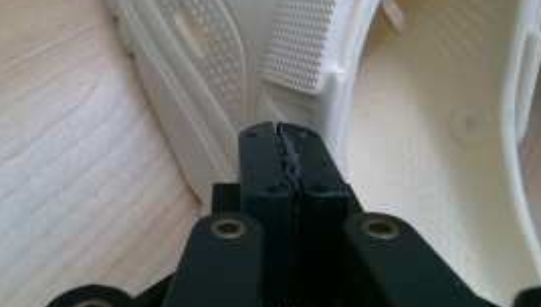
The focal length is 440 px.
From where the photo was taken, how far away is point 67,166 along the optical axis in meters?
0.141

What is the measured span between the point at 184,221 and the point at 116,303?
94 millimetres

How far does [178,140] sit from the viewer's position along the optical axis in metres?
0.153

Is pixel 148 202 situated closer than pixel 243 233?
No

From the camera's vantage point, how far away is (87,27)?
0.159 m

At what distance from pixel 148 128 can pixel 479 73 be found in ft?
0.383

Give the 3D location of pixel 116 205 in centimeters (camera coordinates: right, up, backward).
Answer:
(-5.2, -1.7, -14.4)

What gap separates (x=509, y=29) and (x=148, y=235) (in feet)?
0.435

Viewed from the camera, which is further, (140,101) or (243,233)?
(140,101)

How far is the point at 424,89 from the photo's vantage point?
0.569 ft

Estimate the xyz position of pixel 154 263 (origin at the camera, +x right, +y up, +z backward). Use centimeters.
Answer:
(-3.9, -3.7, -14.3)

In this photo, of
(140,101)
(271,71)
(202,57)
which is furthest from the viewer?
(140,101)

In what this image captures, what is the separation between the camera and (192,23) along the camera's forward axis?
0.137 metres

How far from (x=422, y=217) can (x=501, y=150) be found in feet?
0.118

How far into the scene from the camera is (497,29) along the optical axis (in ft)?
0.477

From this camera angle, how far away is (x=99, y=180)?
0.472ft

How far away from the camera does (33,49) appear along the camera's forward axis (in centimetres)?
14.8

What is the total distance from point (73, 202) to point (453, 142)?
136 mm

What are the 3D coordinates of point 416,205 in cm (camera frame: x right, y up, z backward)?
(5.5, -1.9, -17.1)

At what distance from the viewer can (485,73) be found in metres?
0.153

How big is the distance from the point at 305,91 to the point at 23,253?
9.8 centimetres

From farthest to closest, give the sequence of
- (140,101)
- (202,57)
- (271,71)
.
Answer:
(140,101) > (202,57) > (271,71)
